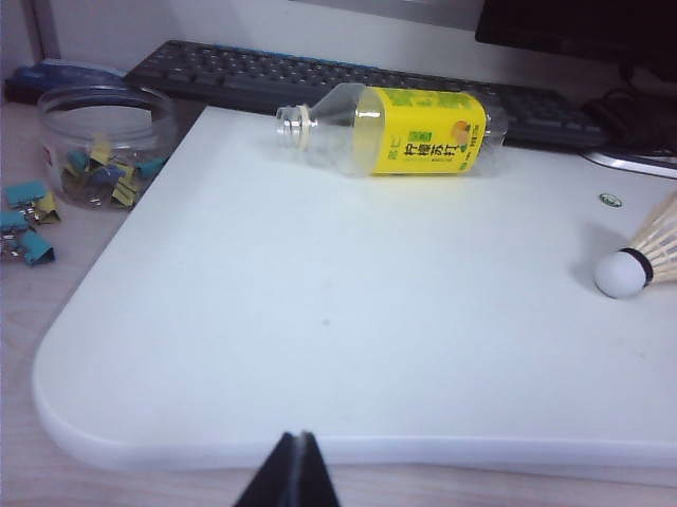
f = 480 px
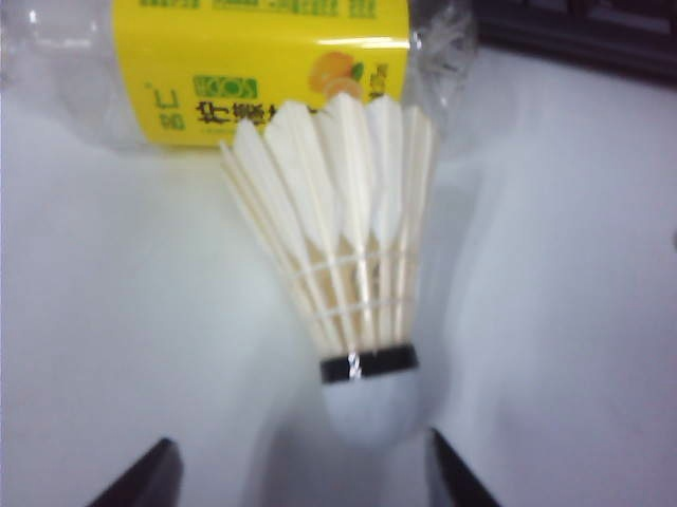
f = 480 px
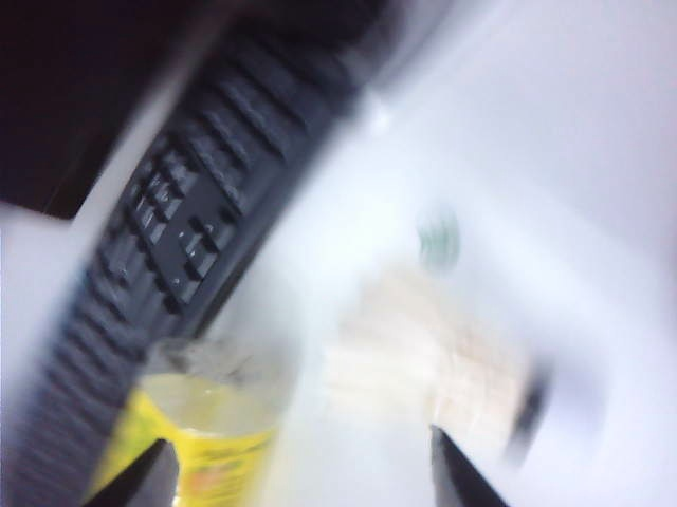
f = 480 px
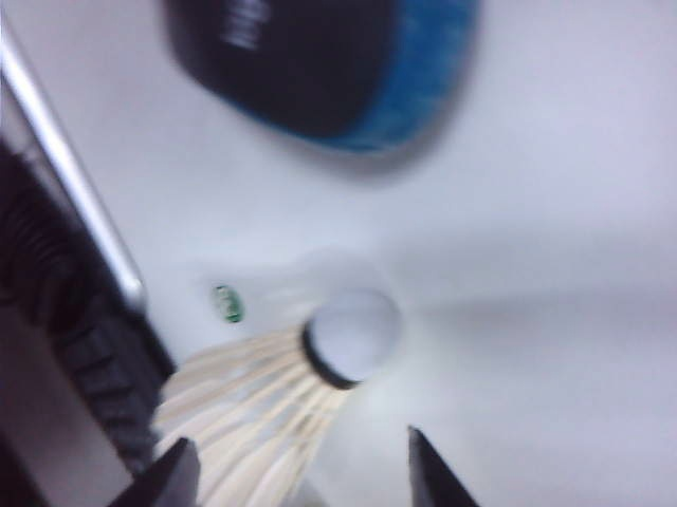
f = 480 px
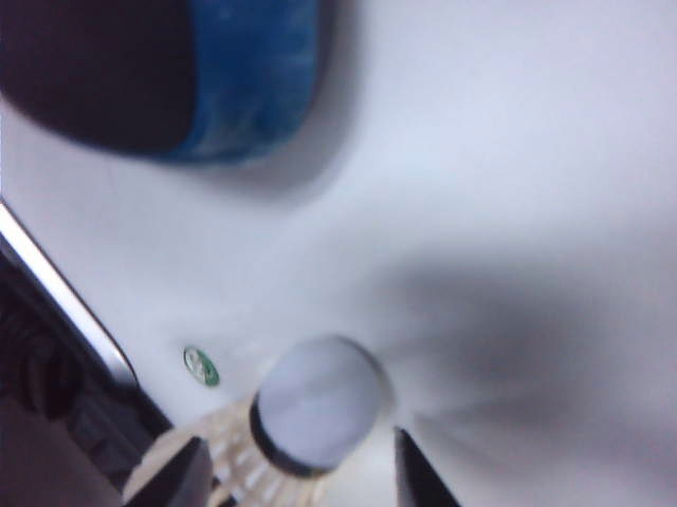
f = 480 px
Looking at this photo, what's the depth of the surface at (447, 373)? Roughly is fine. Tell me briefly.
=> Around 9 centimetres.
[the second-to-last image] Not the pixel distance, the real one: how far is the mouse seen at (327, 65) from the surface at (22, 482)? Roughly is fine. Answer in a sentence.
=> I get 28 centimetres.
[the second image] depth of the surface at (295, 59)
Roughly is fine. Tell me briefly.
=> Estimated at 14 centimetres.
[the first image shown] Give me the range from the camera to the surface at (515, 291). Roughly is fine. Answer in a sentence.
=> The surface at (515, 291) sits about 28 centimetres away.
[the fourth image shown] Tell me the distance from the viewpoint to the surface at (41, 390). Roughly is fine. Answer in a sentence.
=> It's about 34 centimetres away.
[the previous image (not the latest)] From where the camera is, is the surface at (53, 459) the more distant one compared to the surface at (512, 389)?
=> yes
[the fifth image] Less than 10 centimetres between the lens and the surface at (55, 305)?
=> no
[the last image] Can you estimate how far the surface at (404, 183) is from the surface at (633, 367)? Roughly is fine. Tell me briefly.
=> About 4 centimetres apart.
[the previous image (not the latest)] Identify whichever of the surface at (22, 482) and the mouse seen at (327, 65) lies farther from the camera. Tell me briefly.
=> Probably the surface at (22, 482).
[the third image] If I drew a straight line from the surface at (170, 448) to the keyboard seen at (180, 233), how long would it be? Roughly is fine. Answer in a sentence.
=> I get 20 centimetres.
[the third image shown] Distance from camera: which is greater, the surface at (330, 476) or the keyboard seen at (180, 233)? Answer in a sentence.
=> It's the keyboard seen at (180, 233).
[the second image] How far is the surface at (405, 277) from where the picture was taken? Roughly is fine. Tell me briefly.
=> Depth: 13 centimetres.
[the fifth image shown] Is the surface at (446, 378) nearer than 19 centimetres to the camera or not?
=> yes
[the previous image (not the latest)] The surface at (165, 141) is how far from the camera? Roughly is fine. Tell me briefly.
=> Roughly 19 centimetres from the viewpoint.
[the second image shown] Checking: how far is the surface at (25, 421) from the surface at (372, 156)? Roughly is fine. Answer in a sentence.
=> I get 12 centimetres.
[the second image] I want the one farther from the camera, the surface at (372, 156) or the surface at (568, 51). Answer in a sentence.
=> It would be the surface at (568, 51).
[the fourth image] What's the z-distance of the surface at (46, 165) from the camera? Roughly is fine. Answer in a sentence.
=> It's 25 centimetres away.
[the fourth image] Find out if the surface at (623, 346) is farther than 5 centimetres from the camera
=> yes
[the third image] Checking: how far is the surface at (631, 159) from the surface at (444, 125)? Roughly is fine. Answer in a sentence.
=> It's about 8 centimetres.
